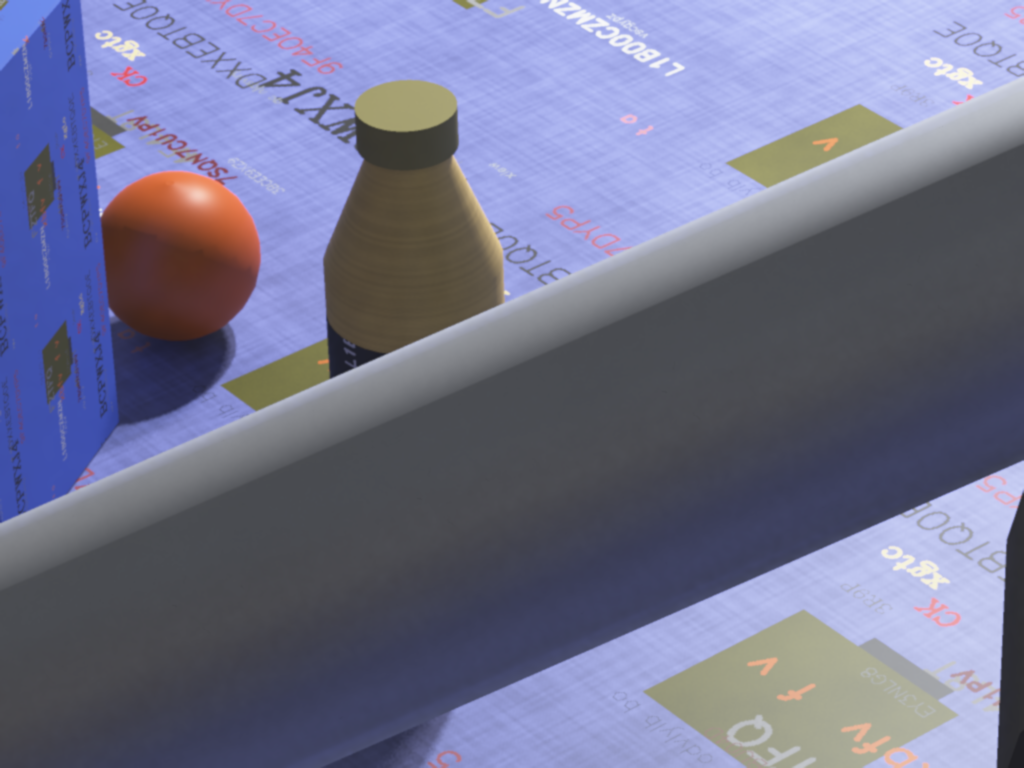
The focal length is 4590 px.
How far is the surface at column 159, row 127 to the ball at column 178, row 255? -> 0.17 m
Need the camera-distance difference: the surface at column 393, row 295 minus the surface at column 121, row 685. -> 0.38 m
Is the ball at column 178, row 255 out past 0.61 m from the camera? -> yes
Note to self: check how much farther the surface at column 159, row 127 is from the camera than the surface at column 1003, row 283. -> 0.71 m
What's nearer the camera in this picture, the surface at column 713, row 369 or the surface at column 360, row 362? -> the surface at column 713, row 369
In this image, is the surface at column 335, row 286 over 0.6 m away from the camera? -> yes
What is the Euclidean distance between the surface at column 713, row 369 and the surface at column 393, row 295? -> 0.39 m
